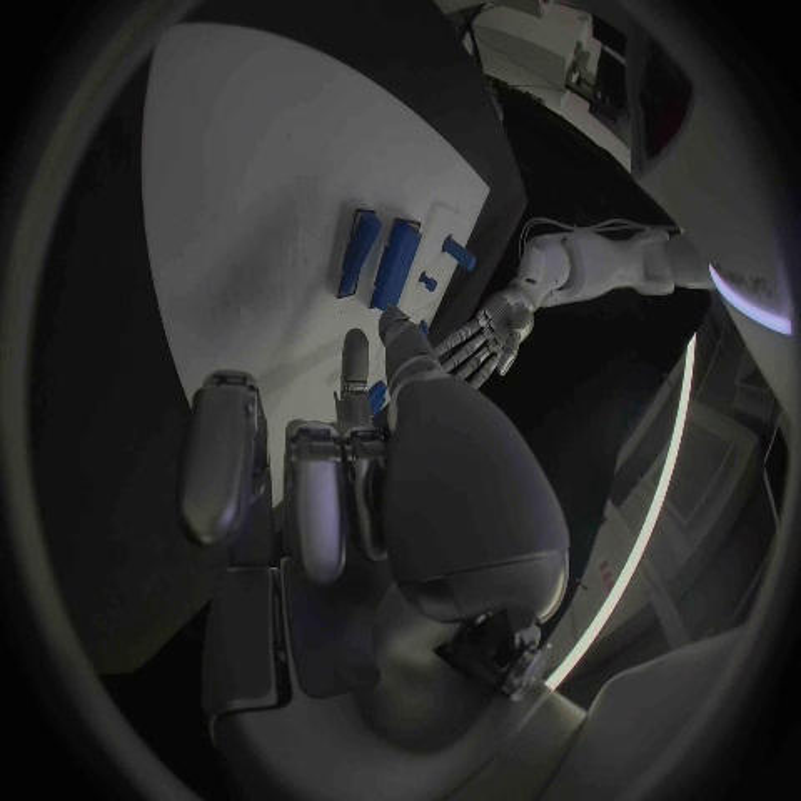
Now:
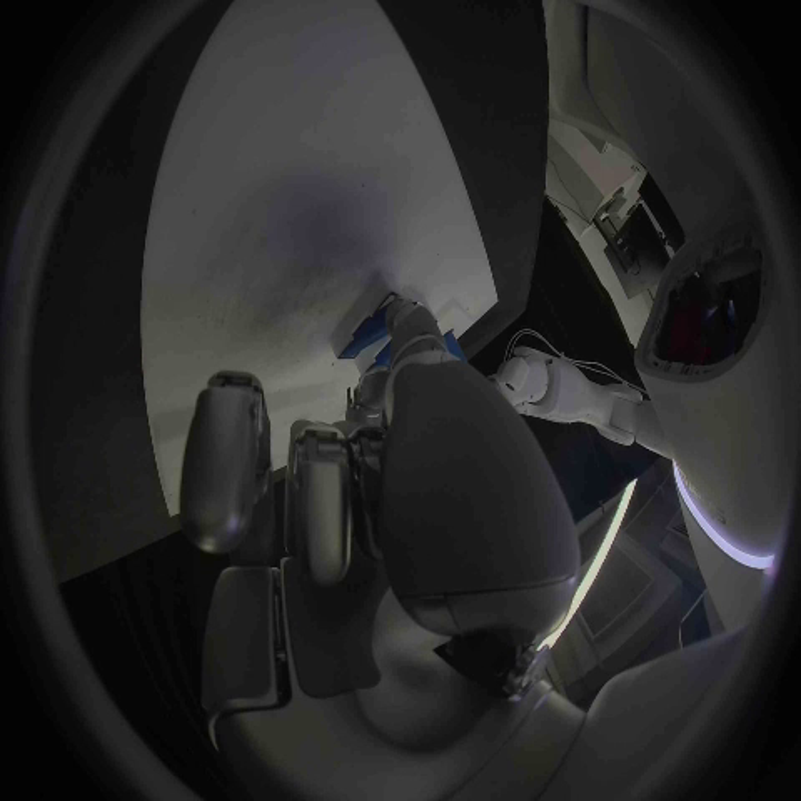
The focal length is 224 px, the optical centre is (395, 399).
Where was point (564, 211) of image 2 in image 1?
[536, 92]
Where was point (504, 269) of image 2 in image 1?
[479, 164]
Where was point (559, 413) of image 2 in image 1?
[591, 287]
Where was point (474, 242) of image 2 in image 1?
[430, 149]
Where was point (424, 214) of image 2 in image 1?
[365, 146]
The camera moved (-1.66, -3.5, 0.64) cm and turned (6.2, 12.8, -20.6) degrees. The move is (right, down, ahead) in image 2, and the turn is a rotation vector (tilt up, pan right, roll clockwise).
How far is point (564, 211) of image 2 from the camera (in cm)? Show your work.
Same point in image 1: (536, 92)
Lens distortion: too large to triangulate
Depth by eye ≈ 106.9 cm
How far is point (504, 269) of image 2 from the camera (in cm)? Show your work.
Same point in image 1: (479, 164)
Lens distortion: too large to triangulate
Depth by eye ≈ 26.6 cm
